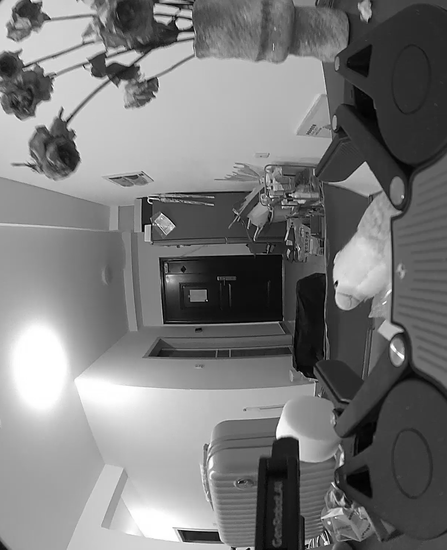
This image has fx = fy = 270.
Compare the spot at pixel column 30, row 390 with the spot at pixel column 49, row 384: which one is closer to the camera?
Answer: The spot at pixel column 30, row 390
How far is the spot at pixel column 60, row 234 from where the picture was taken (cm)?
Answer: 260cm
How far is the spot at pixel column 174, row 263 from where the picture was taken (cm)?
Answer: 475cm
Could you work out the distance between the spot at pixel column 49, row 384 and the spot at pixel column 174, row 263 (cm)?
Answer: 301cm
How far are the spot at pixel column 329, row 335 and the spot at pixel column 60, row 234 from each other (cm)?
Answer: 303cm
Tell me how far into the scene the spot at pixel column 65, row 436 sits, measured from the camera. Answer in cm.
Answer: 221cm
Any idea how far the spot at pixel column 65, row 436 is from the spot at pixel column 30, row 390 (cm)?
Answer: 76cm
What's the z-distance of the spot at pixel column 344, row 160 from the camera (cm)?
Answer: 10cm
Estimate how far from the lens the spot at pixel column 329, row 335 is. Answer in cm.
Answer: 32cm
